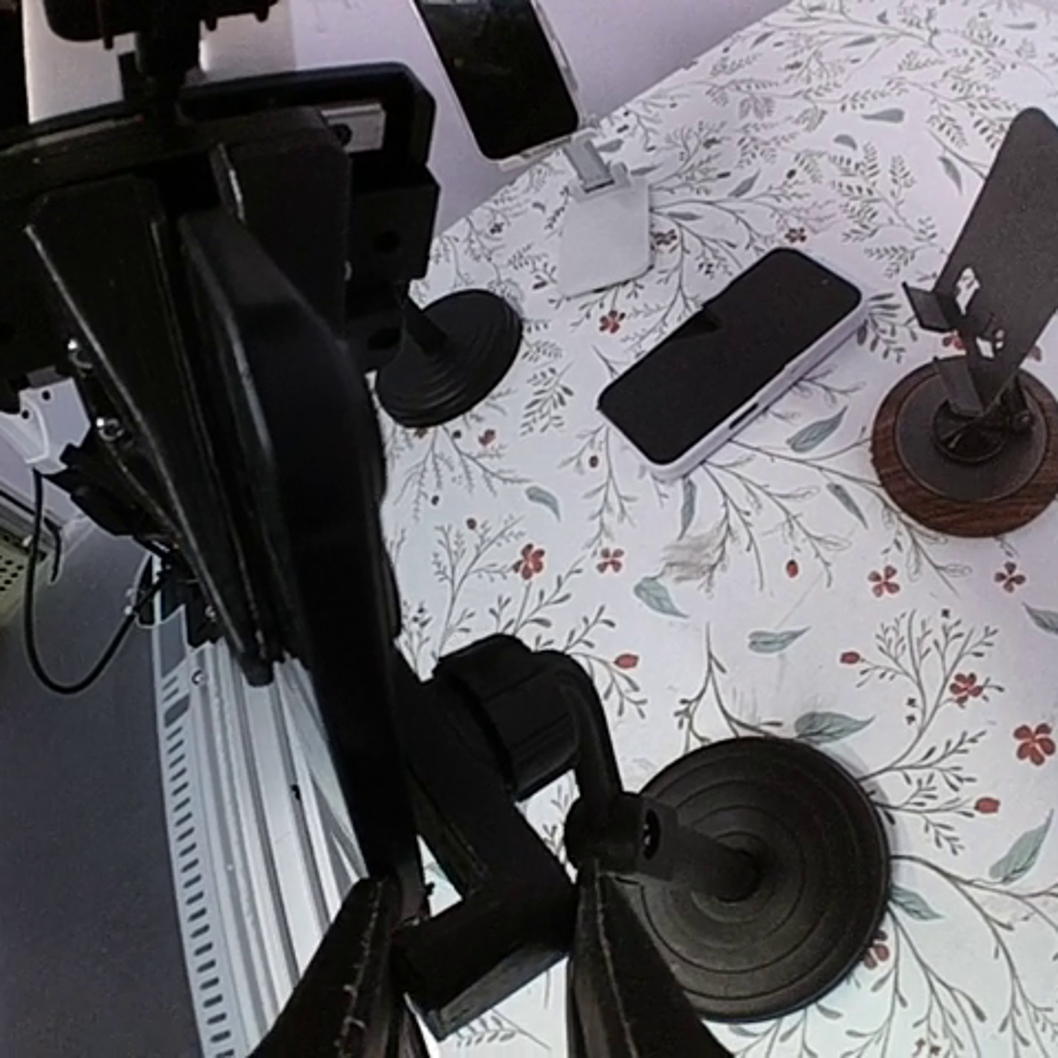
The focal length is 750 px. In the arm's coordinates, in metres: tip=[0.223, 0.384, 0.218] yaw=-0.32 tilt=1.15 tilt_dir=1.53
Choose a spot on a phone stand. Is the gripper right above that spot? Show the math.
Phone stand: pixel (1041, 230)
Where the gripper would land: (484, 909)
Offset right in the picture ~ 0.163 m
Offset up in the picture ~ 0.168 m
Picture right, in the arm's axes = (cos(yaw), sin(yaw)) = (cos(-0.32), sin(-0.32)) = (0.949, -0.315)
Picture up, in the arm's axes = (-sin(yaw), cos(yaw)) = (0.315, 0.949)
Move = offset right * picture right + offset up * picture up = 0.163 * (0.949, -0.315) + 0.168 * (0.315, 0.949) = (0.208, 0.108) m
Goal = tip + move = (0.223, 0.384) + (0.208, 0.108) = (0.431, 0.492) m
Distance to move = sqrt(0.208**2 + 0.108**2) = 0.234 m
Lined up (within 0.02 m)? 0.234 >= 0.02, so no
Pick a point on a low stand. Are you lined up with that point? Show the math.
Low stand: pixel (459, 351)
Where the gripper would land: (484, 909)
Offset right in the picture ~ -0.123 m
Offset up in the picture ~ 0.367 m
Picture right, in the arm's axes = (cos(yaw), sin(yaw)) = (cos(-0.32), sin(-0.32)) = (0.949, -0.315)
Picture up, in the arm's axes = (-sin(yaw), cos(yaw)) = (0.315, 0.949)
Move = offset right * picture right + offset up * picture up = -0.123 * (0.949, -0.315) + 0.367 * (0.315, 0.949) = (-0.001, 0.387) m
Goal = tip + move = (0.223, 0.384) + (-0.001, 0.387) = (0.222, 0.771) m
Distance to move = sqrt((-0.001)**2 + 0.387**2) = 0.387 m
Lined up (within 0.02 m)? 0.387 >= 0.02, so no
